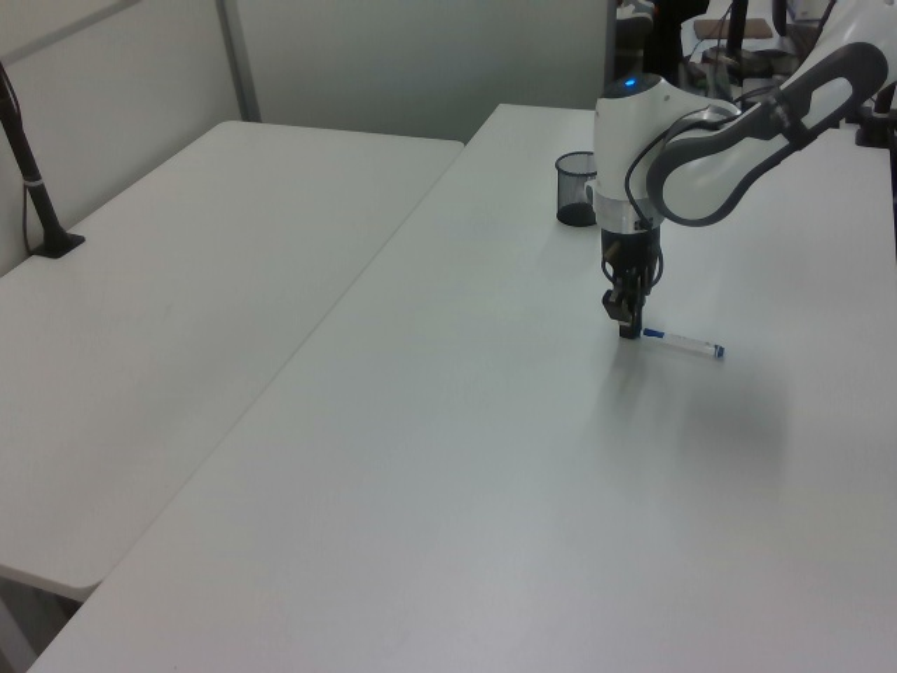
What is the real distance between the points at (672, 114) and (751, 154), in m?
0.13
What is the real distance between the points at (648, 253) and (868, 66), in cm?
34.2
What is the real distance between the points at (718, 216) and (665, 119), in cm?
13.8
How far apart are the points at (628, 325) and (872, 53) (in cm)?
46.4
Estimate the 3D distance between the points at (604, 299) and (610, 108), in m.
0.25
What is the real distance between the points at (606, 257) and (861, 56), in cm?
38.8
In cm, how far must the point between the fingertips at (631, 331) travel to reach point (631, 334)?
1.9
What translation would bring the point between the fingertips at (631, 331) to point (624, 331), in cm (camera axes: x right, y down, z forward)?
-1.4, 0.0, -2.0
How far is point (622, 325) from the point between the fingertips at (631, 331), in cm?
3.3
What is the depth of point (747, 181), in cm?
89.8
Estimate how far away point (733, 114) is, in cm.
97.4
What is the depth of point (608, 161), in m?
1.01
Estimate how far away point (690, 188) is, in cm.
90.5
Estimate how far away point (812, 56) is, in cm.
84.6
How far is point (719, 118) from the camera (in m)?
0.95
